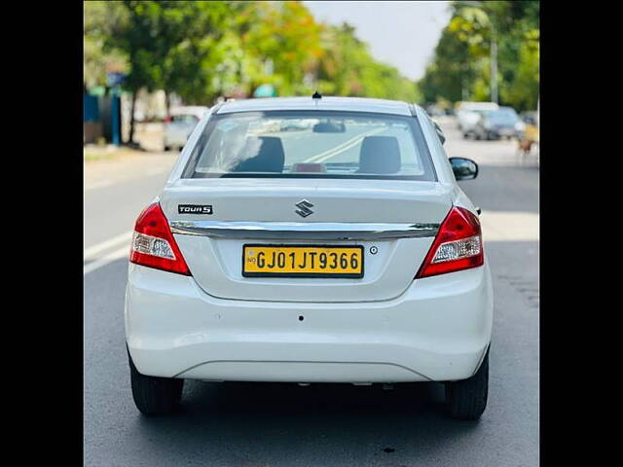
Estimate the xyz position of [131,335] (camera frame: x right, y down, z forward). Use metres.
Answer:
(-0.77, 0.44, 4.94)

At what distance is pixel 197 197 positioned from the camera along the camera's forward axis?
16.0ft

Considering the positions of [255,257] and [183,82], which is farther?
[183,82]

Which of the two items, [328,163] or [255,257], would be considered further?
[328,163]

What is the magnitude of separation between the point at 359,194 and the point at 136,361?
3.91 feet

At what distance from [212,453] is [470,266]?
1.35m

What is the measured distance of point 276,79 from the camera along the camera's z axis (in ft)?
216

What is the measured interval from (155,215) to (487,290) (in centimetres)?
147

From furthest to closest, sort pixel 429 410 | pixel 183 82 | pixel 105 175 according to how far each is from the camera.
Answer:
pixel 183 82, pixel 105 175, pixel 429 410

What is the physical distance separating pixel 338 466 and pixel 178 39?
36.8 meters

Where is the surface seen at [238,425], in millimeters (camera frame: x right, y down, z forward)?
(-340, 890, 5332)

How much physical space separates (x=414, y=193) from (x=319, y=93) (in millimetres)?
1595

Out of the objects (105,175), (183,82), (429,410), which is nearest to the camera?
(429,410)

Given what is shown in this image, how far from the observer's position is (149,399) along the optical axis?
5.34m

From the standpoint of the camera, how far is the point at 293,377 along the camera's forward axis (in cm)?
470

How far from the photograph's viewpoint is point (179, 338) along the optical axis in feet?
15.6

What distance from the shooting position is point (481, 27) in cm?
3067

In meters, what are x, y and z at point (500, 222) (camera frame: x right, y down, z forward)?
(2.57, -0.15, 15.66)

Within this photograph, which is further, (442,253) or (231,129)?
(231,129)

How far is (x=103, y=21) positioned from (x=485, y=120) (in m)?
17.3

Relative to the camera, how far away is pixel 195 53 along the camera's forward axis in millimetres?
41156

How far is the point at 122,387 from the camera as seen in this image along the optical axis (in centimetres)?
607

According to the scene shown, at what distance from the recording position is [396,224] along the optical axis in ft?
15.6
